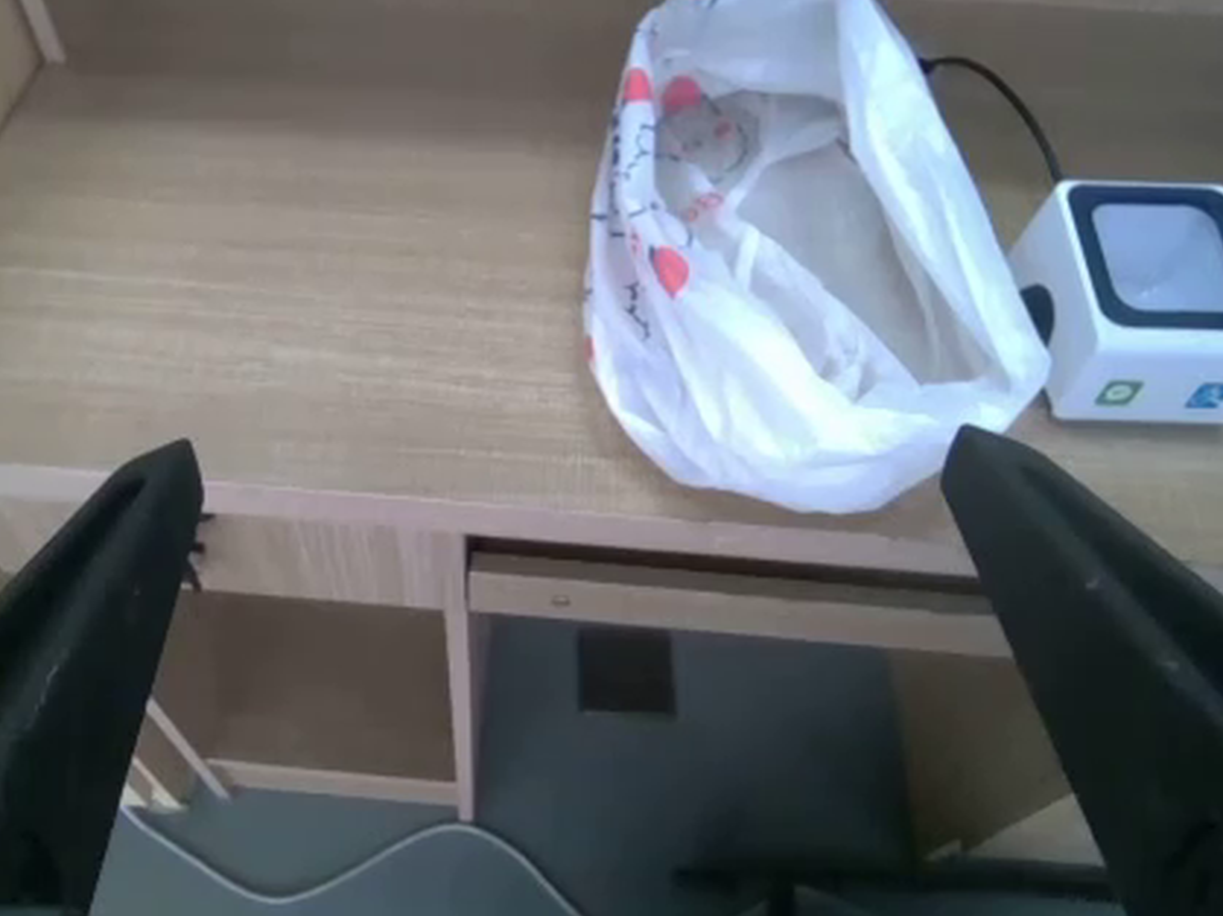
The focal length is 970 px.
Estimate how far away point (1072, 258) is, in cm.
47.0
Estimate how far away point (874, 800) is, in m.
1.083
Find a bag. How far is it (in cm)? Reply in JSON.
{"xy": [833, 272], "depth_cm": 53.0}
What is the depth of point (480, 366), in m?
0.496
